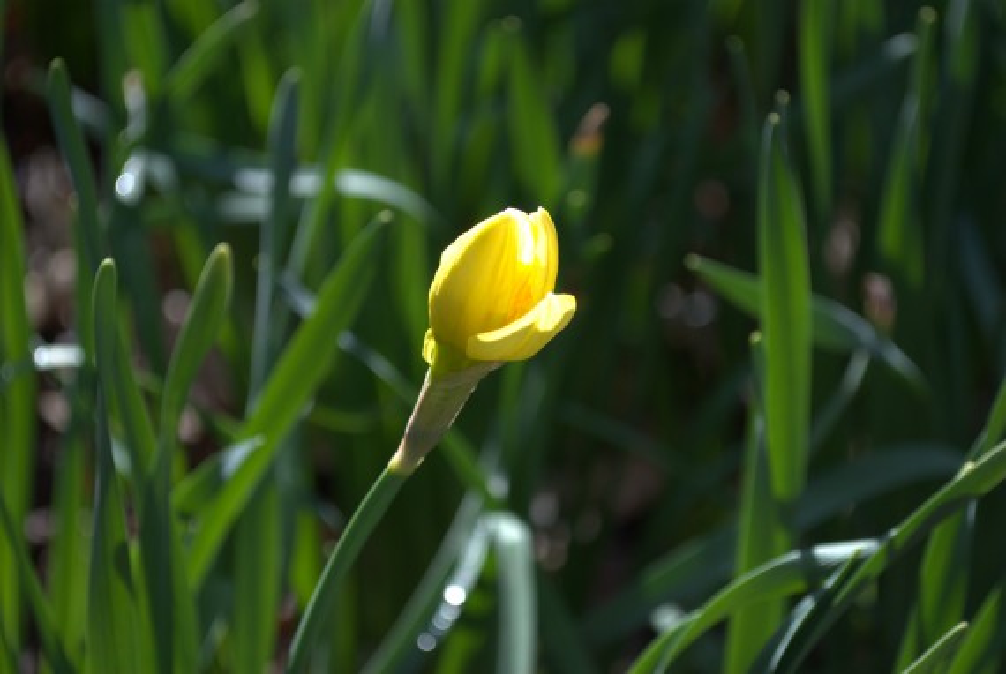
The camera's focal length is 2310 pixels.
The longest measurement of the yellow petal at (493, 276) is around 4 centimeters.
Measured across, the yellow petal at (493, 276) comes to 2 centimeters.
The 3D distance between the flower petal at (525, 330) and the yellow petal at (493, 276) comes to 2 centimeters.
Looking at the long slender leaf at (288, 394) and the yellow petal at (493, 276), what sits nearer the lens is the yellow petal.
